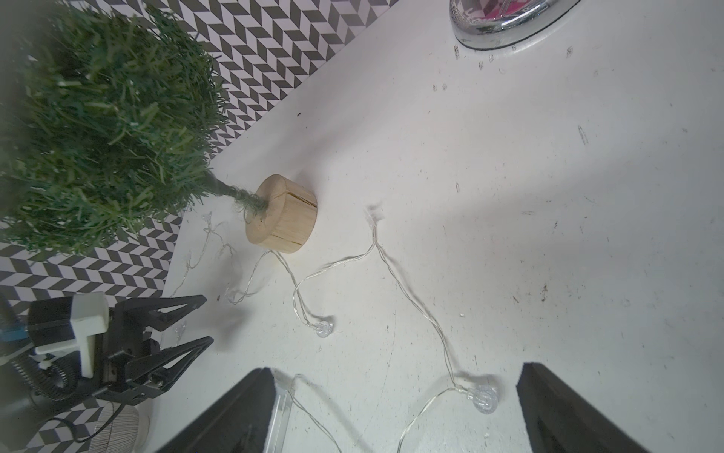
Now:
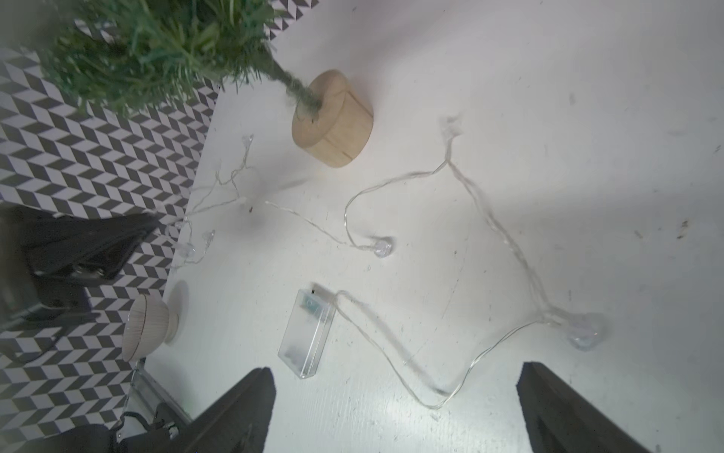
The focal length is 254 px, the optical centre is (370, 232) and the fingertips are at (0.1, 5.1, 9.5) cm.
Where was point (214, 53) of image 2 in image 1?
[151, 206]
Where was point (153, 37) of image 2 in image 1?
[93, 213]
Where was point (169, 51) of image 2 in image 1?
[109, 216]
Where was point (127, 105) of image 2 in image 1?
[84, 246]
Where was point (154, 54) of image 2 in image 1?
[95, 221]
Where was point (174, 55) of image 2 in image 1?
[114, 216]
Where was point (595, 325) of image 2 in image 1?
[494, 388]
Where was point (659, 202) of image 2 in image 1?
[525, 271]
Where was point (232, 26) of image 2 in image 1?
[165, 184]
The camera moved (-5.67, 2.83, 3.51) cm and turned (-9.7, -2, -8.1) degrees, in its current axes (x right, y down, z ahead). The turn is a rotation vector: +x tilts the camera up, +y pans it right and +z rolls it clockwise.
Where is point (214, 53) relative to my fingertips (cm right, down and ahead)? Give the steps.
Match in image 1: (151, 206)
Lens distortion: small, but non-square pixels can throw off triangulation
Depth: about 16.6 cm
Right of the camera: about -10.3 cm
Down from the camera: about -10.9 cm
From the fingertips = (right, down, depth) - fingertips = (-10.3, -10.9, 16.6) - (0.1, 5.1, 9.5) = (-10.4, -16.0, 7.1) cm
If I closed now, would that point be between the fingertips? no
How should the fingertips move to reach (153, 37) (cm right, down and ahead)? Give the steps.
Match in image 1: (93, 213)
Lens distortion: small, but non-square pixels can throw off triangulation
Depth: about 15.1 cm
Right of the camera: about -13.0 cm
Down from the camera: about -10.8 cm
From the fingertips = (right, down, depth) - fingertips = (-13.0, -10.8, 15.1) - (0.1, 5.1, 9.5) = (-13.1, -15.9, 5.6) cm
If I closed now, would that point be between the fingertips? no
